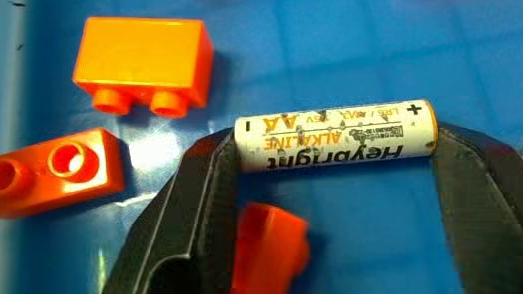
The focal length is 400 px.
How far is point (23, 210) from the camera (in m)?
0.096
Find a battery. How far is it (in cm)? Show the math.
Position in the image: (399, 129)
Opposite edges: (238, 146), (436, 126)
Span in the image = sqrt((436 - 238)^2 + (146 - 126)^2) = 199 px
Real span ≈ 4.9 cm
Distance from the camera = focal length * real span / span in the image = 400 * 4.9 / 199 = 9.8 cm
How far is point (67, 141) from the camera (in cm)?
9.9
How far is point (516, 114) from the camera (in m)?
0.108
